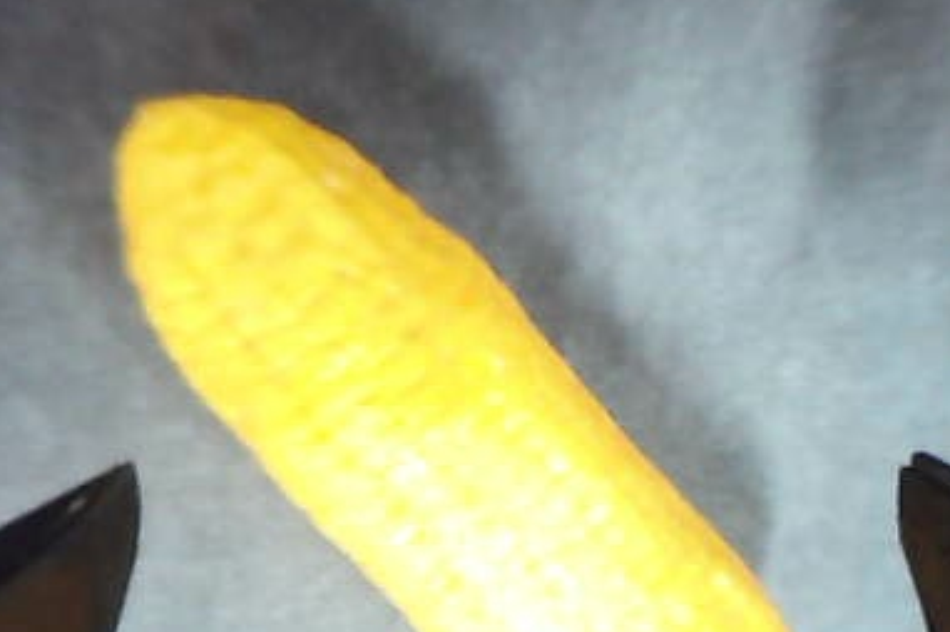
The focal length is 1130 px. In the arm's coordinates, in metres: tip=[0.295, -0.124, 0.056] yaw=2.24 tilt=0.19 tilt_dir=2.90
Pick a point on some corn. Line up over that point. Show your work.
Corn: pixel (458, 466)
Where the gripper would land: (511, 462)
Offset right in the image ≈ -0.007 m
Offset up in the image ≈ 0.001 m
Image right, in the arm's axes = (cos(yaw), sin(yaw)) = (cos(2.24), sin(2.24)) = (-0.620, 0.784)
Image up, in the arm's axes = (-sin(yaw), cos(yaw)) = (-0.784, -0.620)
Move = offset right × image right + offset up × image up = -0.007 × (-0.620, 0.784) + 0.001 × (-0.784, -0.620) = (0.004, -0.006) m
New position = tip + move = (0.295, -0.124) + (0.004, -0.006) = (0.299, -0.130) m
Distance to move = √(0.004² + (-0.006)²) = 0.007 m
Lined up already (within 0.02 m)? 0.007 < 0.02, so yes
